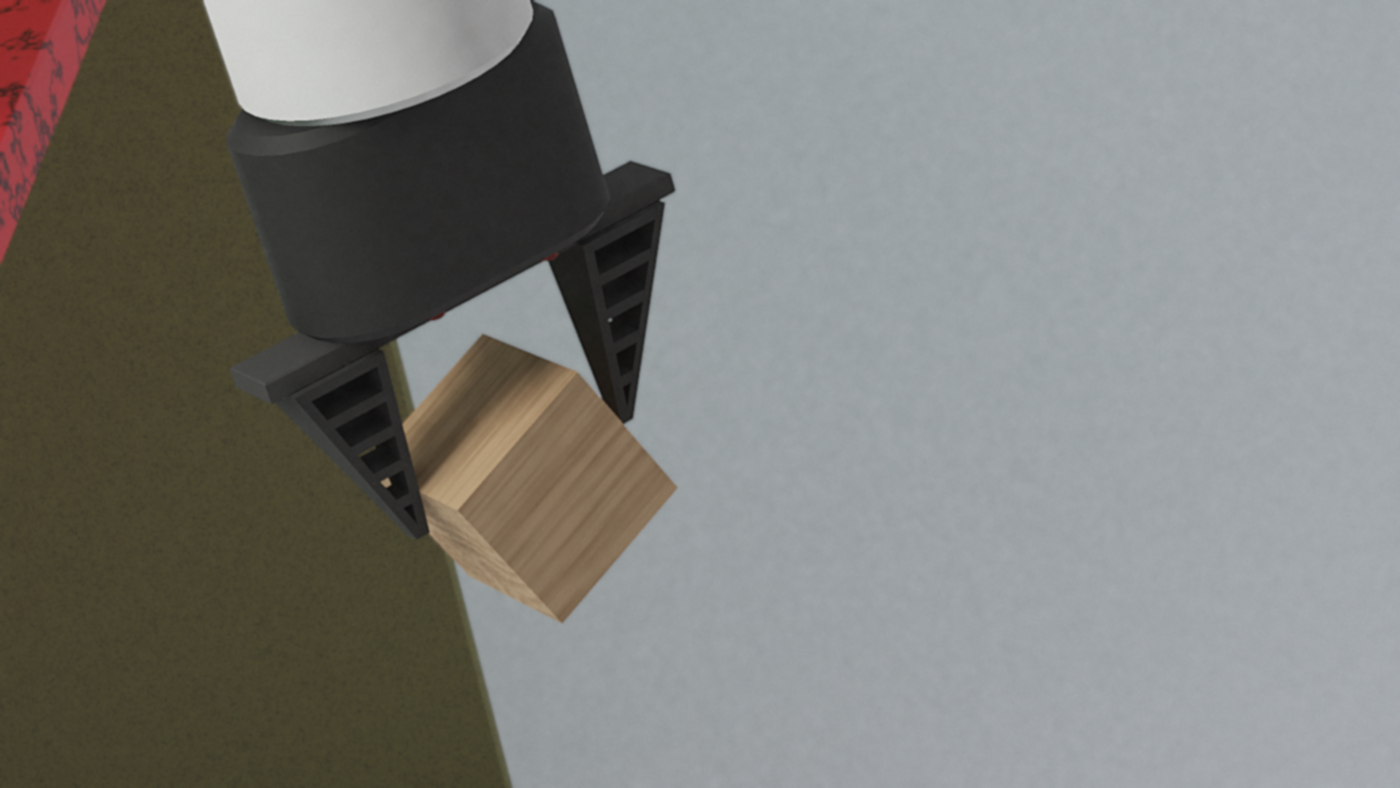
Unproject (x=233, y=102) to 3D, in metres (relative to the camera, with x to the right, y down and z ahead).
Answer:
(-0.258, -0.161, 2.042)

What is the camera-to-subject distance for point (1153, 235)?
9.216 ft

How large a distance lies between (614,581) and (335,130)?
5.476 feet

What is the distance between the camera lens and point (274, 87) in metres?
0.867

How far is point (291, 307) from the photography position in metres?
0.896

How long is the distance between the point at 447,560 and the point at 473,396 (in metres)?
1.262

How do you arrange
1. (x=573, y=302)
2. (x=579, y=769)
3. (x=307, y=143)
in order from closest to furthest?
(x=307, y=143) < (x=573, y=302) < (x=579, y=769)

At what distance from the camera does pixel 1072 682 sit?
2324 mm

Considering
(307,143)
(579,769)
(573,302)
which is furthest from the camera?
(579,769)

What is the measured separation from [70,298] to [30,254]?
35 millimetres

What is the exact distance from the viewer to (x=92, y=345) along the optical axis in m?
2.122

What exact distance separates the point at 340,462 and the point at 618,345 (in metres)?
0.080

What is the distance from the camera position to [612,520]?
935 mm

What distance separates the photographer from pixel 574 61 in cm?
328.5

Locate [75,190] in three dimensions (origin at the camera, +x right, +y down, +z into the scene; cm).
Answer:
(-35.1, -11.4, 207.2)

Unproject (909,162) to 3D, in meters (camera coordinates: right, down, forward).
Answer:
(0.170, -0.188, 2.991)

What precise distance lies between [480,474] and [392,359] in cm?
121.6

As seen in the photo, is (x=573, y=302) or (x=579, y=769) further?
(x=579, y=769)

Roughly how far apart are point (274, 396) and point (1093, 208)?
2.023 m

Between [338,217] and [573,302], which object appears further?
[573,302]

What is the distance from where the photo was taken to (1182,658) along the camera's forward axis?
7.625 ft

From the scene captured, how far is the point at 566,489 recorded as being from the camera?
3.035 ft
